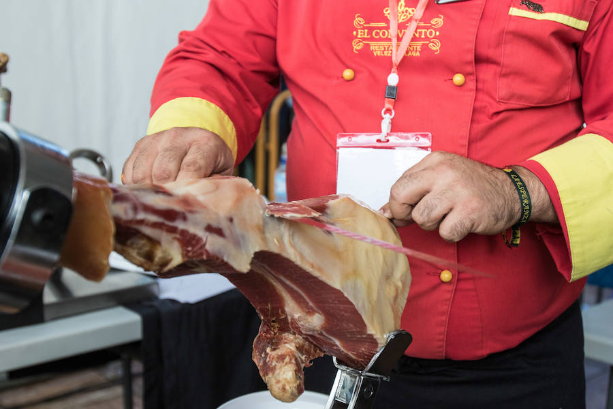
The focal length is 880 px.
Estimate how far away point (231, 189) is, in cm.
88.3
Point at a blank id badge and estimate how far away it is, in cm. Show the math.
Position in the image: (376, 163)
Edge pixels: (336, 183), (431, 135)
Size in the image = sqrt((431 - 336)^2 + (183 - 135)^2) = 106 px
Physical size: about 13.5 cm
Distance = focal length * physical size / size in the image = 880 * 13.5 / 106 = 112.1 cm
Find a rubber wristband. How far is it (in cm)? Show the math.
Position in the image: (524, 208)
Edge pixels: (517, 246), (519, 175)
Size in the image = sqrt((519 - 517)^2 + (246 - 175)^2) = 71 px
Physical size: about 8.3 cm
Distance = focal length * physical size / size in the image = 880 * 8.3 / 71 = 102.9 cm
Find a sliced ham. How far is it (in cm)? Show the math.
Position in the image: (274, 266)
Edge pixels: (112, 193), (398, 324)
Size in the image = sqrt((398 - 112)^2 + (324 - 193)^2) = 315 px
Physical size: about 33.4 cm
Distance = focal length * physical size / size in the image = 880 * 33.4 / 315 = 93.3 cm
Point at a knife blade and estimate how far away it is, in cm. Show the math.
Position in the image: (330, 228)
Edge pixels: (269, 205), (492, 277)
Size in the image = sqrt((492 - 269)^2 + (277 - 205)^2) = 234 px
Physical size: about 23.6 cm
Distance = focal length * physical size / size in the image = 880 * 23.6 / 234 = 88.8 cm
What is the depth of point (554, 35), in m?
1.10
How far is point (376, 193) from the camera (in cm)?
112.5
